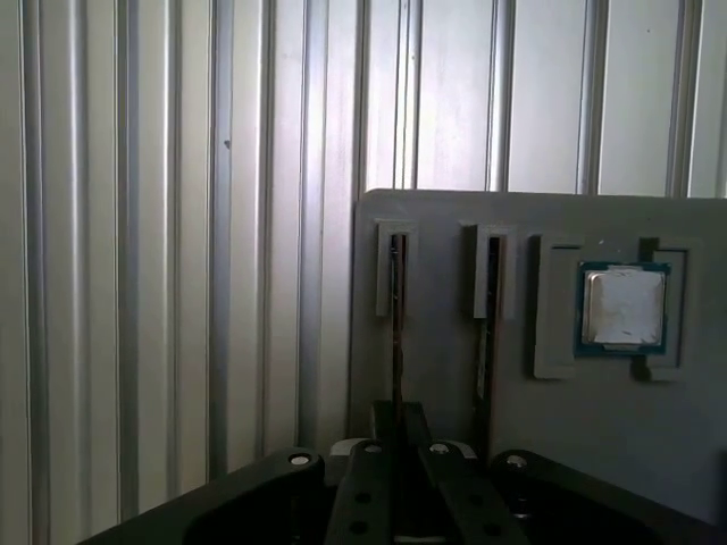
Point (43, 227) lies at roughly 7.5 inches from the camera.
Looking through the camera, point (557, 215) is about 7.2 inches away.
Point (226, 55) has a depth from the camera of 7.4 inches.
